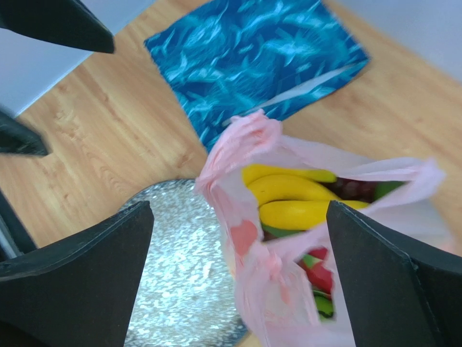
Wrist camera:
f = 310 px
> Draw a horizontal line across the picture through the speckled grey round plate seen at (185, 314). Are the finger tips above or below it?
The finger tips appear above the speckled grey round plate seen at (185, 314) in the picture.
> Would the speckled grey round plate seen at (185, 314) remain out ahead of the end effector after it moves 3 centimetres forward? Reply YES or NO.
YES
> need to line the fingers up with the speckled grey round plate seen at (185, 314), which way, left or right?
Left, judging by the image.
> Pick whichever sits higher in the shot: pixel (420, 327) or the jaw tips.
In the shot, the jaw tips appear higher than pixel (420, 327).
